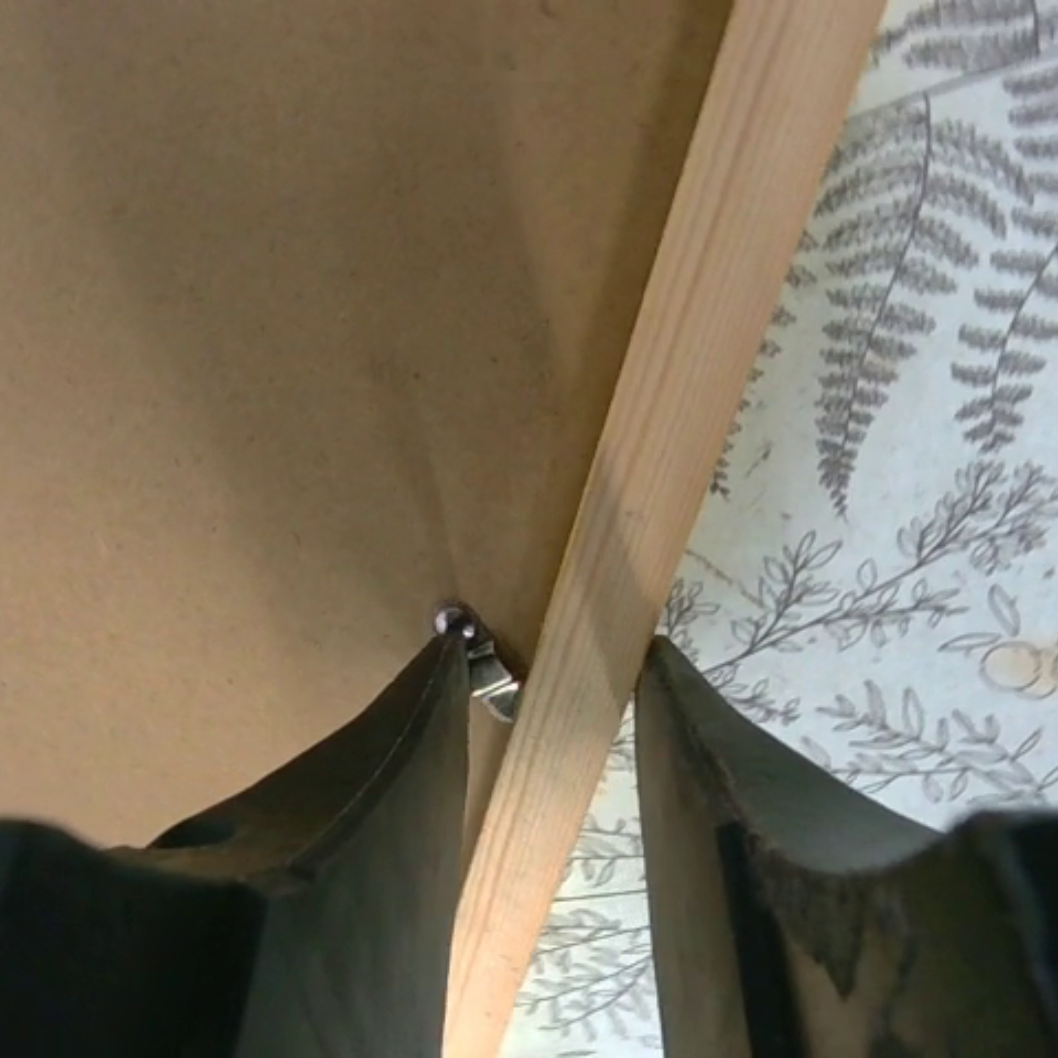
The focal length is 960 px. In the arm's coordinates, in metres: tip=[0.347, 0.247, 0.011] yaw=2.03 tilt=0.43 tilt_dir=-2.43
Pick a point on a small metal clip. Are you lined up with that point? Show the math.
Small metal clip: pixel (499, 688)
Where the gripper would land: (555, 647)
Gap right in the picture ≈ -0.009 m
Gap up in the picture ≈ -0.009 m
Picture right, in the arm's axes = (cos(yaw), sin(yaw)) = (cos(2.03), sin(2.03)) = (-0.443, 0.896)
Picture up, in the arm's axes = (-sin(yaw), cos(yaw)) = (-0.896, -0.443)
Move = gap right × picture right + gap up × picture up = -0.009 × (-0.443, 0.896) + (-0.009) × (-0.896, -0.443) = (0.012, -0.004) m
Target = tip + move = (0.347, 0.247) + (0.012, -0.004) = (0.359, 0.243) m
Length of the move = √(0.012² + (-0.004)²) = 0.013 m
Lined up (within 0.02 m)? 0.013 < 0.02, so yes
